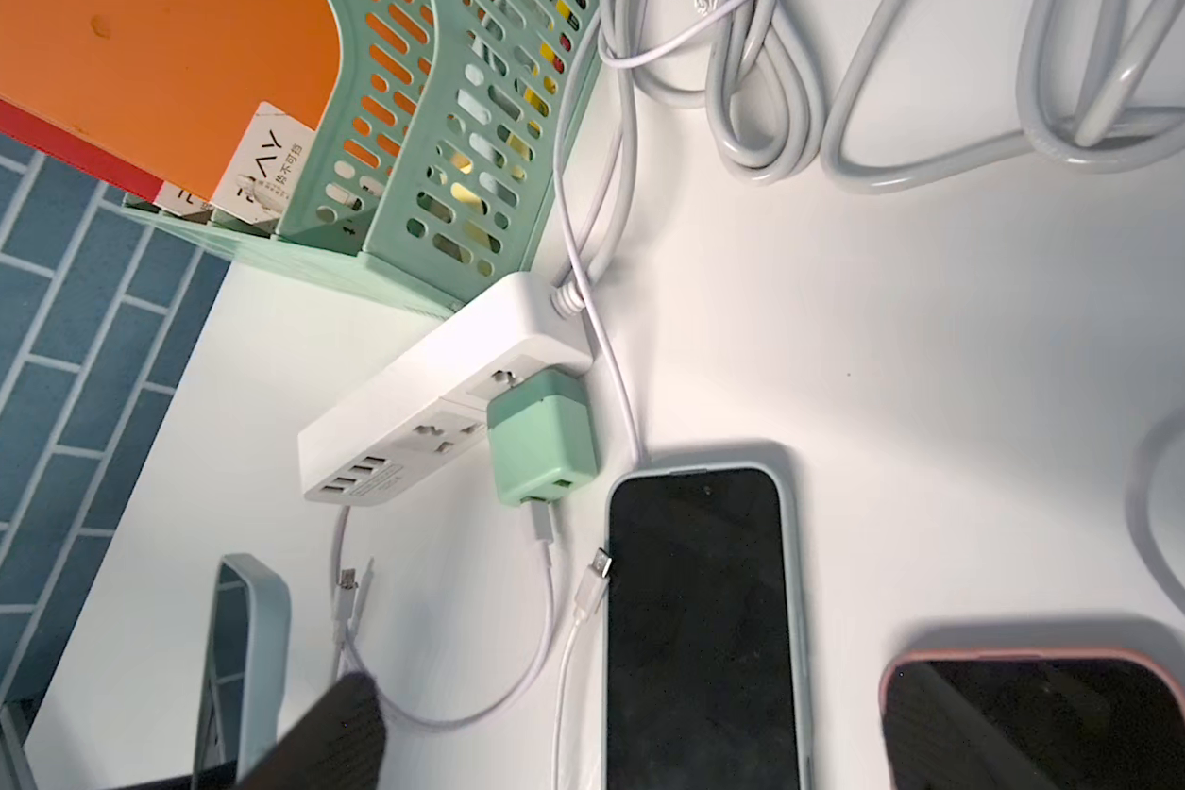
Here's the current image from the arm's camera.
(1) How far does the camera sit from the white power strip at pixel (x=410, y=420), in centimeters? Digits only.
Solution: 28.5
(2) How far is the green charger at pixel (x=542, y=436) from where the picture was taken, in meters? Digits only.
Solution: 0.258
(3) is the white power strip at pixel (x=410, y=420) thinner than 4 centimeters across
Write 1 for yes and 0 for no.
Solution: 0
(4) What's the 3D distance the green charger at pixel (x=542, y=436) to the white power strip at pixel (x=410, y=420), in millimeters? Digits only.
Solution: 68
